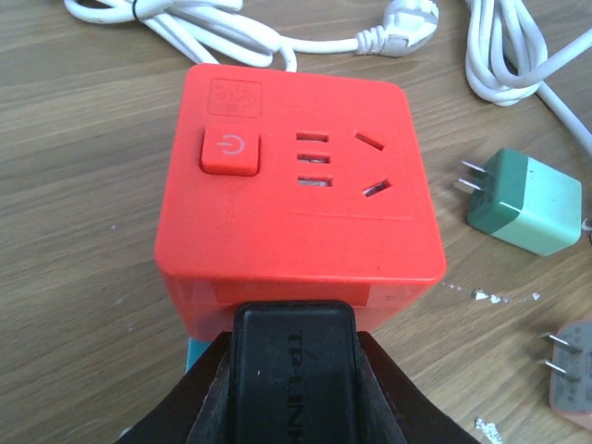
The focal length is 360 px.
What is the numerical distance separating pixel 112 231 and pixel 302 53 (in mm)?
159

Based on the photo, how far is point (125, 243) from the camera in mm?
160

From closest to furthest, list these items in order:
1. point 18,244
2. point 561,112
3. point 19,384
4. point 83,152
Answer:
point 19,384 → point 18,244 → point 83,152 → point 561,112

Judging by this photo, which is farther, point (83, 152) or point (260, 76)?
point (83, 152)

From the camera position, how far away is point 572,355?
0.511 feet

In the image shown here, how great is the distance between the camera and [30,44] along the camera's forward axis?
20.2cm

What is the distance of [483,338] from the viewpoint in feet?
0.544

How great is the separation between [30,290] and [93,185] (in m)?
0.053

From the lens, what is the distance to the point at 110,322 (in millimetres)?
145

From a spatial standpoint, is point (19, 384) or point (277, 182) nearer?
point (277, 182)

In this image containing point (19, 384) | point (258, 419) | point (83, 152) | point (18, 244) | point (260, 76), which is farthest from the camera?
point (83, 152)

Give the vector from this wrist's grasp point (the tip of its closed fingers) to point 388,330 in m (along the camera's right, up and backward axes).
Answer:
(0.041, -0.012, -0.066)

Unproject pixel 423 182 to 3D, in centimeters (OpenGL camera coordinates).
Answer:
(2.9, 1.0, -8.3)

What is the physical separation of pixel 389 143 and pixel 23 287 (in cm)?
15.2

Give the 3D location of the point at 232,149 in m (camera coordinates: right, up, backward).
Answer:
(-0.013, 0.016, -0.076)

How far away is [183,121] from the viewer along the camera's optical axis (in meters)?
0.082

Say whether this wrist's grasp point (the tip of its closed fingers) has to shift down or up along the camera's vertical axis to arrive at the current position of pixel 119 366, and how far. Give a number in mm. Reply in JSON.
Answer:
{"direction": "down", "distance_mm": 20}

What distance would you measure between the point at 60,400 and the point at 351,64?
232 mm

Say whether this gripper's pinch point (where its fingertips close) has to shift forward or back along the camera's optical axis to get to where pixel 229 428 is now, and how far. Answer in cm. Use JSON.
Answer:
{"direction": "back", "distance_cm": 2.8}

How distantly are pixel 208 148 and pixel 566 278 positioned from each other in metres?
0.199

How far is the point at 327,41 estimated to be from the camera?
24.1 centimetres

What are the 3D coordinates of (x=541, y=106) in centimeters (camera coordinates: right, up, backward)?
(16.9, 8.1, -24.5)

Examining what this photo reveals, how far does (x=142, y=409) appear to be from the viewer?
0.134 meters

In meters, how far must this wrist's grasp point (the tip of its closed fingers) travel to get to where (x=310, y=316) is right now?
0.022

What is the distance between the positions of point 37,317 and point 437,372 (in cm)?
16.6

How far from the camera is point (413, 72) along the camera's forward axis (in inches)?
9.45

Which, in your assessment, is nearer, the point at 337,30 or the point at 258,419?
the point at 258,419
